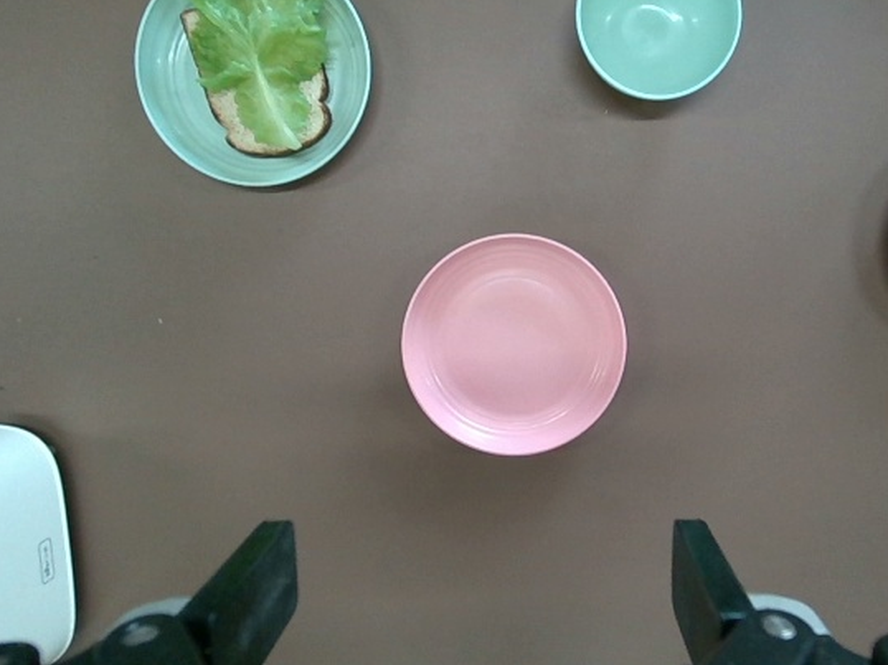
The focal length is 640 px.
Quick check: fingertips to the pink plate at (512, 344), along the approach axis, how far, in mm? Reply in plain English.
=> Along the gripper's pointing direction, the pink plate at (512, 344) lies ahead of the fingertips by 422 millimeters.
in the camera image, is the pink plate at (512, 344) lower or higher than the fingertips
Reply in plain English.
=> In the camera image, the pink plate at (512, 344) appears higher than the fingertips.
